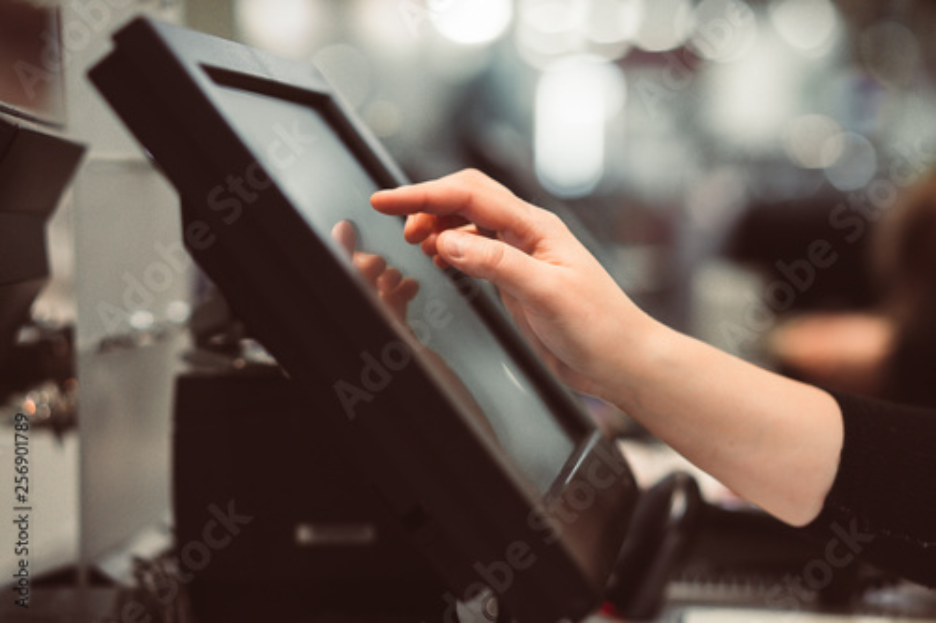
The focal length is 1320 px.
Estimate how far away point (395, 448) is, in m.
0.624
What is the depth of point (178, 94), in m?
0.616
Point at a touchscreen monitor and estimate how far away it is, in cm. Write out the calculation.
Location: (379, 322)
Opposite edges: (137, 25), (598, 603)
Size in the image = sqrt((598 - 137)^2 + (603 - 25)^2) = 739 px
Physical size ≈ 35.0 cm
Distance from the camera = focal length * physical size / size in the image = 1320 * 35.0 / 739 = 62.5 cm
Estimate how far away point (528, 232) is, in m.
0.773
